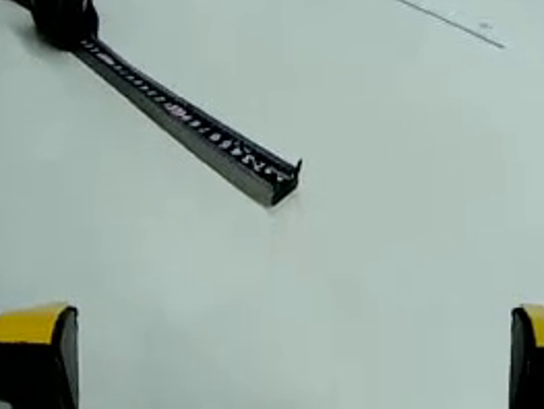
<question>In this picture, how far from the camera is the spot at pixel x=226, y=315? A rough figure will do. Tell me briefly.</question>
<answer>Somewhere near 9 in.</answer>
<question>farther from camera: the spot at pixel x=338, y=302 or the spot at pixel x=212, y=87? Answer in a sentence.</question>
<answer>The spot at pixel x=212, y=87 is the farther one.</answer>
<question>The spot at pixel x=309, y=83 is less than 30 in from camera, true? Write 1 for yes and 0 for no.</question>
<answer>1</answer>
